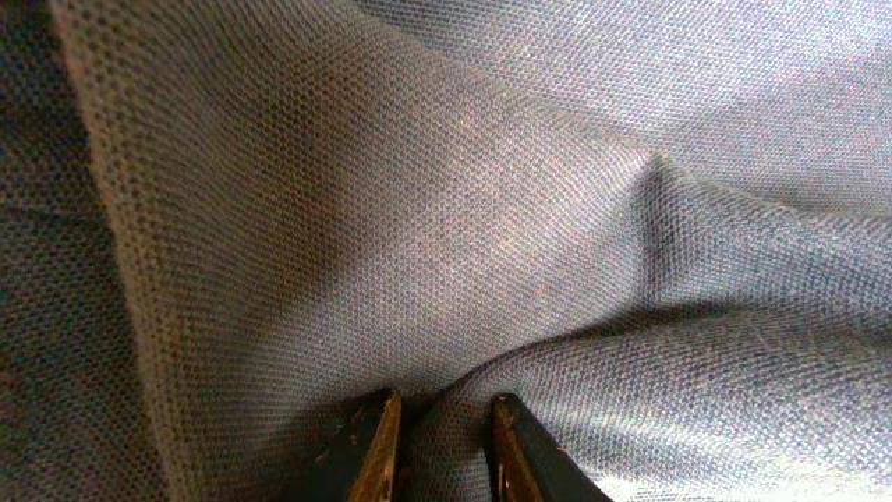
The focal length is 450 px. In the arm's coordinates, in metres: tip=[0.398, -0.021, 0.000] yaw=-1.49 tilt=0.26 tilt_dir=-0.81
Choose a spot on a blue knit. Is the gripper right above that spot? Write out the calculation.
Blue knit: at (488, 209)
Spot straight below the gripper: (443, 412)
Offset right in the picture ≈ 0.008 m
Offset up in the picture ≈ 0.044 m
Picture right, in the arm's axes = (cos(yaw), sin(yaw)) = (cos(-1.49), sin(-1.49)) = (0.081, -0.997)
Picture up, in the arm's axes = (-sin(yaw), cos(yaw)) = (0.997, 0.081)
Move = offset right × picture right + offset up × picture up = 0.008 × (0.081, -0.997) + 0.044 × (0.997, 0.081) = (0.045, -0.004) m
Goal = tip + move = (0.398, -0.021) + (0.045, -0.004) = (0.443, -0.025) m
Distance to move = √(0.045² + (-0.004)²) = 0.045 m
Lined up (within 0.02 m)? 0.045 ≥ 0.02, so no
